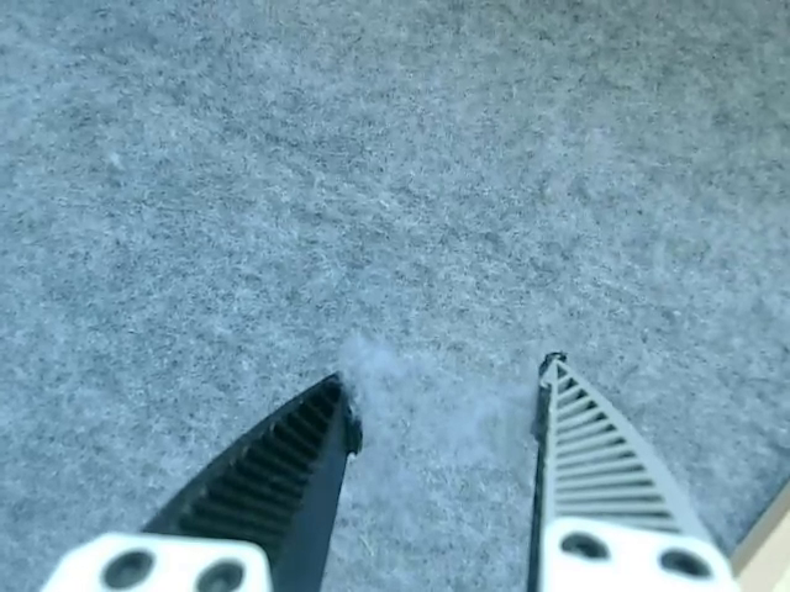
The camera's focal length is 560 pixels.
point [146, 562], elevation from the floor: 3.6 inches
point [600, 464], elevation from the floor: 3.3 inches
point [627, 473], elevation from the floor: 3.4 inches
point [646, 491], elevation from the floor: 3.6 inches
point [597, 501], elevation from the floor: 3.5 inches
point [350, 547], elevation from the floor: 0.0 inches
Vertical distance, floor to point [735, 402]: 0.0 inches
